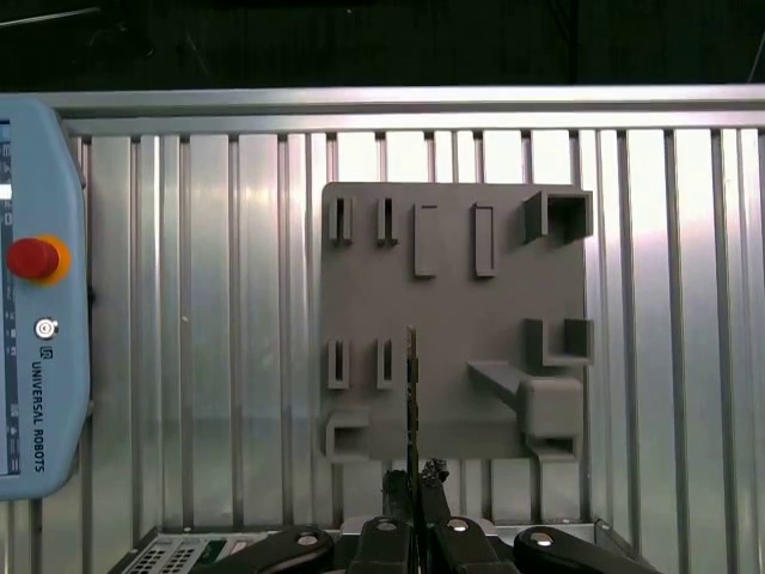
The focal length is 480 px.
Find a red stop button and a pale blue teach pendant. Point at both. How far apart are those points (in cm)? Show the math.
Red stop button: pixel (31, 256), depth ~ 32.2 cm
Pale blue teach pendant: pixel (41, 360), depth ~ 33.9 cm
Gap across the image ~ 7.4 cm
Depth gap = 33.9 - 32.2 = 1.7 cm
Total distance = sqrt(gap across the image**2 + depth gap**2) = sqrt(7.4**2 + 1.7**2) = 7.6 cm
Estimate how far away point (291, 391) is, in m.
0.374
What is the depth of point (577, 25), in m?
1.074
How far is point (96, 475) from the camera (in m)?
0.371
